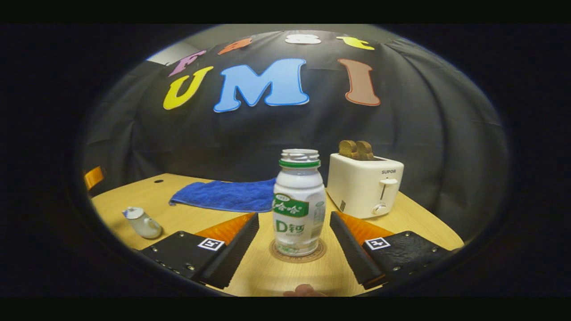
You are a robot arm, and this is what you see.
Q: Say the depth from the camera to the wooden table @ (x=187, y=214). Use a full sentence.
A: From the lens, the wooden table @ (x=187, y=214) is about 9.9 in away.
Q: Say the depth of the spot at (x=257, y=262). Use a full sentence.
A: From the lens, the spot at (x=257, y=262) is about 6.1 in away.
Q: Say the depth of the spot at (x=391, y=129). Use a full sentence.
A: From the lens, the spot at (x=391, y=129) is about 13.8 in away.
